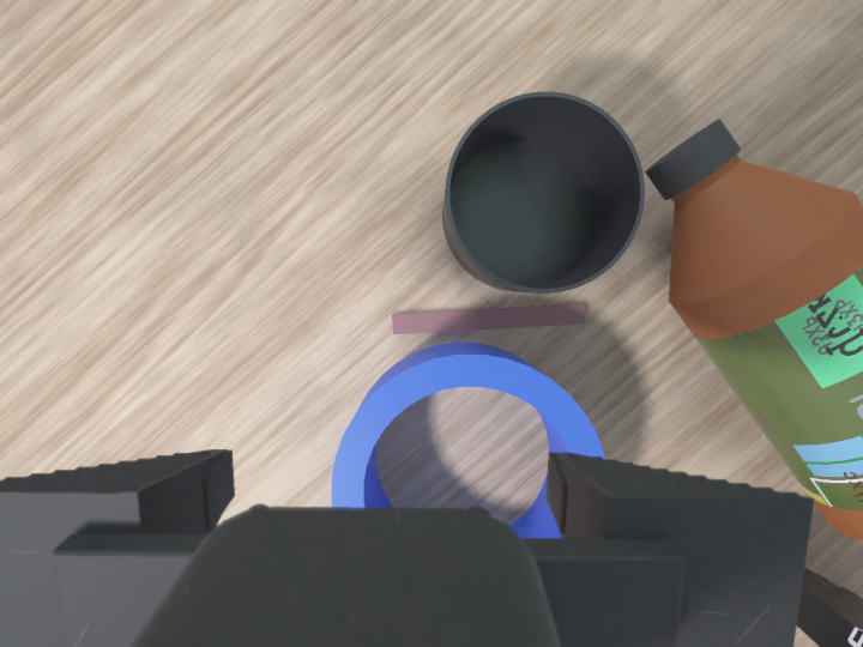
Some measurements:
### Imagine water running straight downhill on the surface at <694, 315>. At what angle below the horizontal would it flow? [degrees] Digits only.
80

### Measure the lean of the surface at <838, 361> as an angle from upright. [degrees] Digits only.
65

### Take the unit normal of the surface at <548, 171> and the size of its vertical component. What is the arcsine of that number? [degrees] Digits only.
90

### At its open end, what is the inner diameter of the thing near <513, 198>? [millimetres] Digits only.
62

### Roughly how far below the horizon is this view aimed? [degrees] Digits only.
87

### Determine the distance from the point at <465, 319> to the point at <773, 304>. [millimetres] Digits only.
114

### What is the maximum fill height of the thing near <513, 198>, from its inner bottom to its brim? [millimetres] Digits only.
56

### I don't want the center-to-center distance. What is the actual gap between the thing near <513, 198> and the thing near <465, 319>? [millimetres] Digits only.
7

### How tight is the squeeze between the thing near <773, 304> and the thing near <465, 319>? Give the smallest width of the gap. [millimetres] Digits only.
33

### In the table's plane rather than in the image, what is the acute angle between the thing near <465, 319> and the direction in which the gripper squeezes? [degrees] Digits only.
4

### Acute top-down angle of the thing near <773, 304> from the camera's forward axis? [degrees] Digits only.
32

